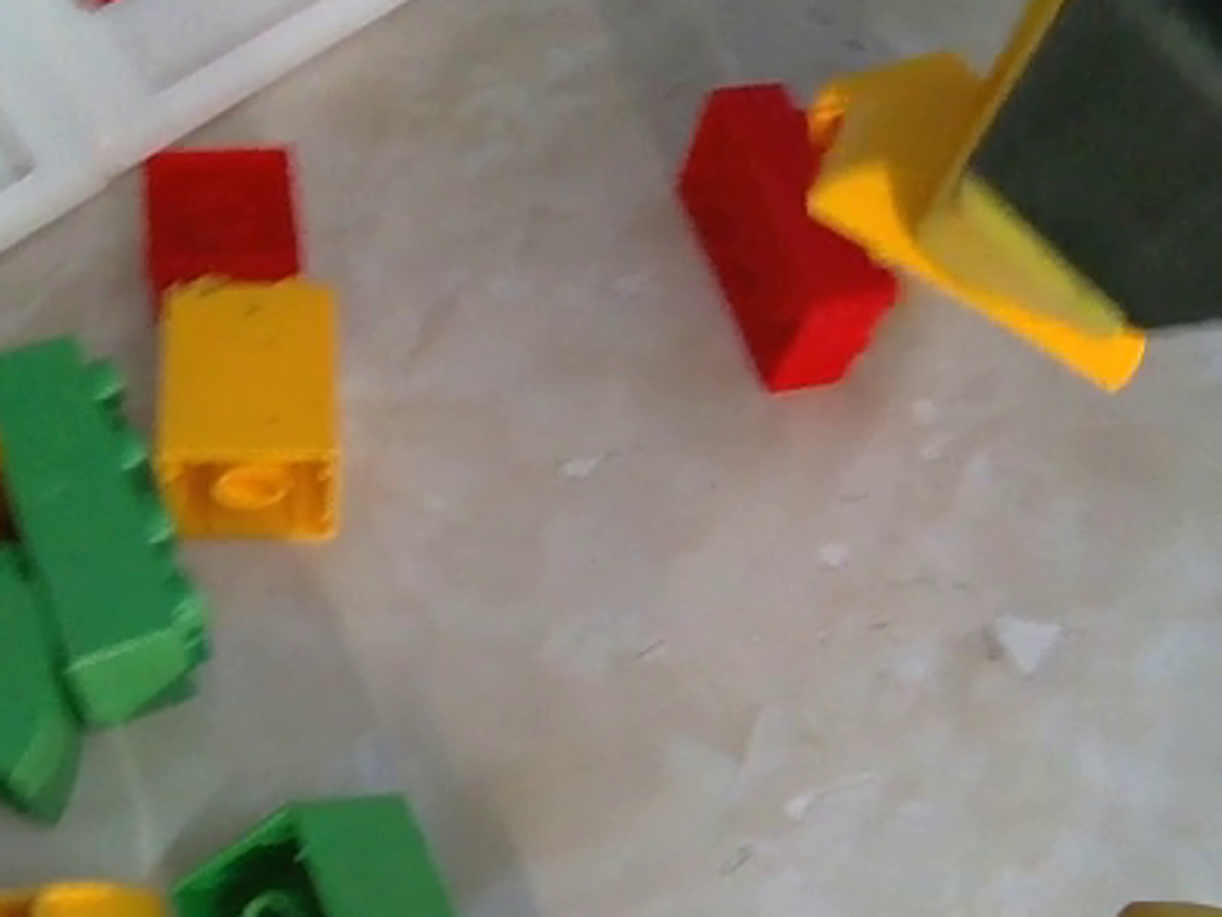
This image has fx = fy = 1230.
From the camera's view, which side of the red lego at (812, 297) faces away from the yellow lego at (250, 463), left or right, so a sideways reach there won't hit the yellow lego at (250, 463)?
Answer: Right
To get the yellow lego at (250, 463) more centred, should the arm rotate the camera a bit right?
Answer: No
